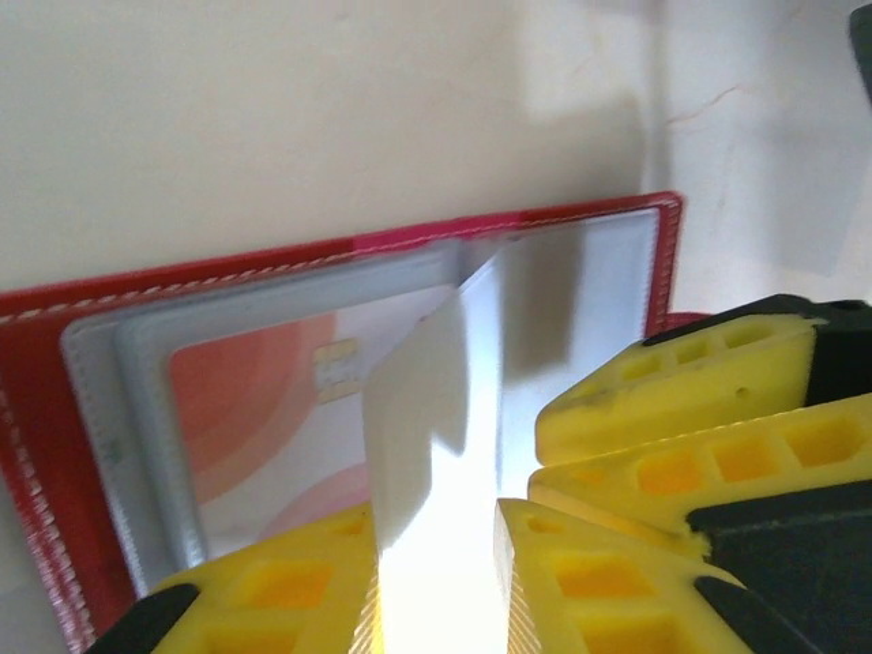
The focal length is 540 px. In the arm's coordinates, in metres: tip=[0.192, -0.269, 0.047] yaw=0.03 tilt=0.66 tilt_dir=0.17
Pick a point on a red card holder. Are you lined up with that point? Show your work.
Red card holder: pixel (47, 459)
Where the gripper would land if it went straight down: (373, 461)
Error right in the picture ≈ -0.052 m
Error up in the picture ≈ 0.021 m
Picture right, in the arm's axes = (cos(yaw), sin(yaw)) = (cos(0.03), sin(0.03)) = (1.000, 0.030)
Picture up, in the arm's axes = (-sin(yaw), cos(yaw)) = (-0.030, 1.000)
Move = error right × picture right + error up × picture up = -0.052 × (1.000, 0.030) + 0.021 × (-0.030, 1.000) = (-0.053, 0.019) m
Target = tip + move = (0.192, -0.269) + (-0.053, 0.019) = (0.139, -0.250) m
Distance to move = √((-0.053)² + 0.019²) = 0.056 m
Lined up (within 0.02 m)? 0.056 ≥ 0.02, so no
